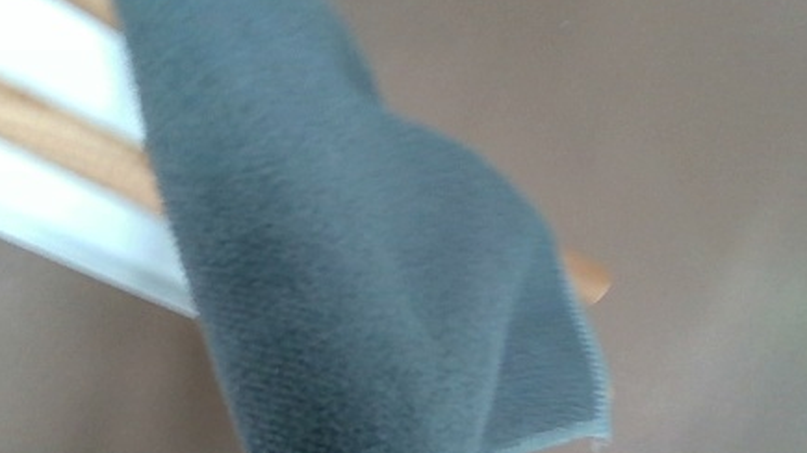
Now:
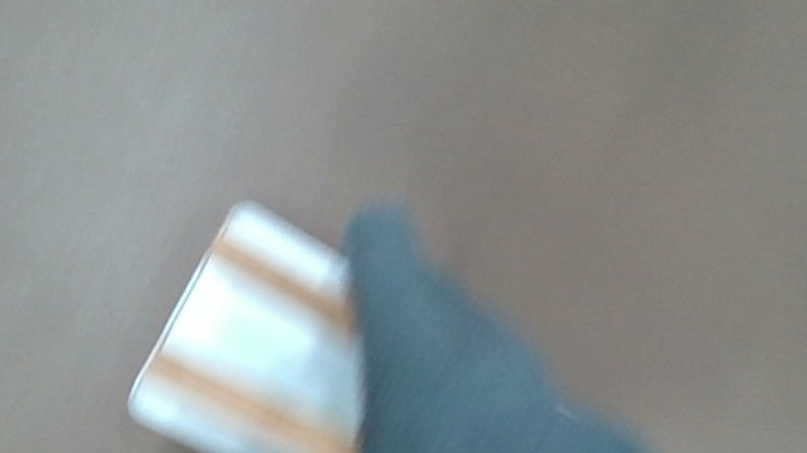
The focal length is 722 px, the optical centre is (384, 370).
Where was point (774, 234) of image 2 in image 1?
[659, 4]
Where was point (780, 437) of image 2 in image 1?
[665, 236]
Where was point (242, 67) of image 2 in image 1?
out of view
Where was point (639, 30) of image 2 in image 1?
out of view
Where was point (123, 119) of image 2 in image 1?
out of view
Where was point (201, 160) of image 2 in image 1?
out of view
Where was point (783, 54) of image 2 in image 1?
out of view
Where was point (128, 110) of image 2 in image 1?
out of view
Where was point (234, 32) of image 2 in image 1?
out of view
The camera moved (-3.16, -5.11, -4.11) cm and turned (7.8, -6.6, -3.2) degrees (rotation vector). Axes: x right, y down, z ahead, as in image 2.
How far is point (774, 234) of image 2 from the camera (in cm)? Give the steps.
In image 1: (659, 4)
Lens distortion: small
Corrected for the turn = (659, 4) rotated by (-7.8, 6.6, 3.2) degrees = (758, 123)
Shift in y = 123 - 234 = -111 px
Pixels from centre = 123 - 370 = -247 px
Depth = (focal length · move down - pixels from centre · move ahead) / shift = (722 · (-5.11) - (-247) · (-4.11)) / (-111) = (-3689.42 - 1015.17) / (-111) = -4704.59 / (-111) = 42.4 cm
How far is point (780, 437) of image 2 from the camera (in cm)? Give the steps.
In image 1: (665, 236)
Lens distortion: small
Corrected for the turn = (665, 236) rotated by (-7.8, 6.6, 3.2) degrees = (765, 350)
Shift in y = 350 - 437 = -87 px
Pixels from centre = 350 - 370 = -20 px
Depth = (focal length · move down - pixels from centre · move ahead) / shift = (722 · (-5.11) - (-20) · (-4.11)) / (-87) = (-3689.42 - 82.2) / (-87) = -3771.62 / (-87) = 43.4 cm
